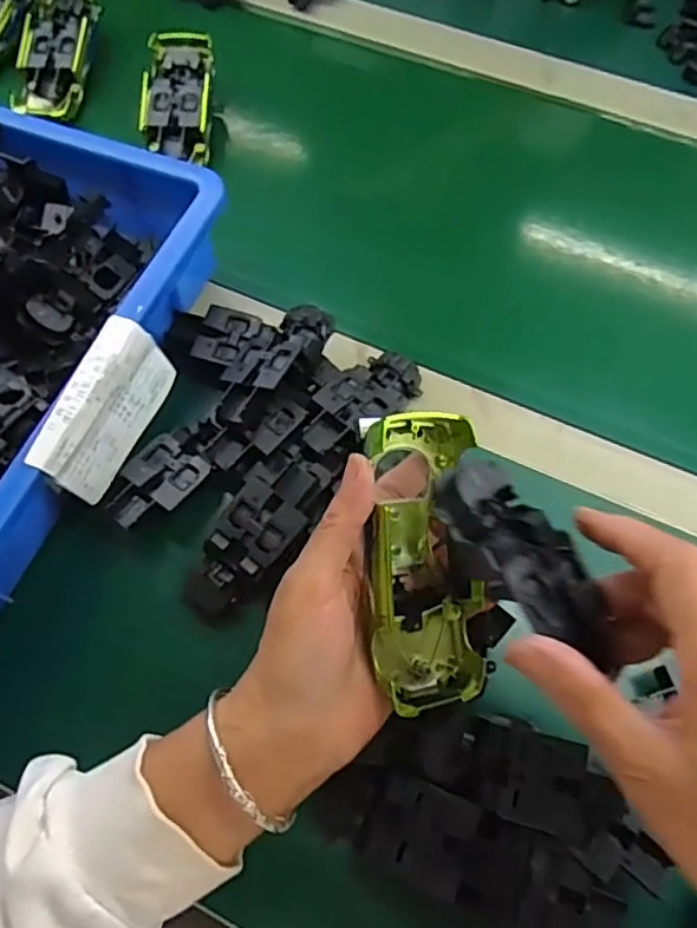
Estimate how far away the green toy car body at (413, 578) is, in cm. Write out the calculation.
Opposite edges: (421, 412), (432, 708)
Physical size ≈ 13.8 cm
Size in the image = √((432 − 421)² + (708 − 412)²) = 296 px
Focal length ≈ 670 px
Distance from the camera = focal length × physical size / size in the image = 670 × 13.8 / 296 = 31.2 cm
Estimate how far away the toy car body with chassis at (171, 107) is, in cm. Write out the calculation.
Opposite edges: (180, 31), (174, 158)
Physical size ≈ 10.5 cm
Size in the image = √((180 − 174)² + (158 − 31)²) = 127 px
Distance from the camera = focal length × physical size / size in the image = 670 × 10.5 / 127 = 55.4 cm
